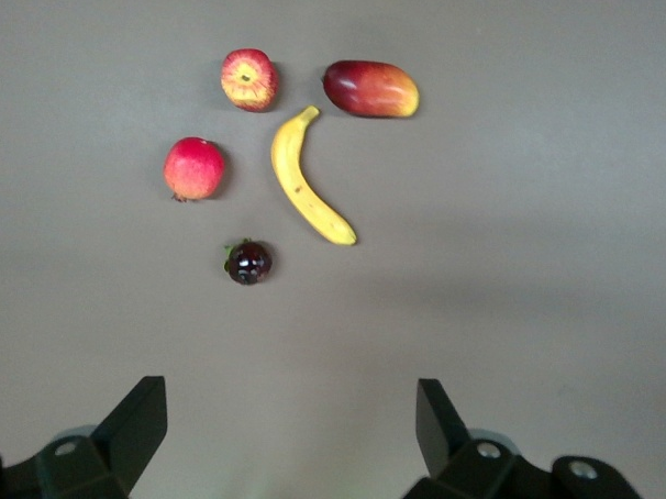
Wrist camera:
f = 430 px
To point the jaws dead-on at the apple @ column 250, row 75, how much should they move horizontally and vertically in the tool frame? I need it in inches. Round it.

Left 3 in; up 9 in.

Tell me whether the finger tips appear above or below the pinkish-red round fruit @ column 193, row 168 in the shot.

Below.

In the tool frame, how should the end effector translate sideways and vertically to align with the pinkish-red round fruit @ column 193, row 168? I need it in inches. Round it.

Left 6 in; up 5 in.

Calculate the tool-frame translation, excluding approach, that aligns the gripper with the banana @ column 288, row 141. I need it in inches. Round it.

Left 1 in; up 6 in.

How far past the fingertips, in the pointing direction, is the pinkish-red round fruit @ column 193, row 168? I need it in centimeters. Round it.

~37 cm.

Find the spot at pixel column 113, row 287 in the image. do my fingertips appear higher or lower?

Lower.

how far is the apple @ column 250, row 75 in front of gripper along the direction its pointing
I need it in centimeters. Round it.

~37 cm.

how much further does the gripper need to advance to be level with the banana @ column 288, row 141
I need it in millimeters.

~401 mm.

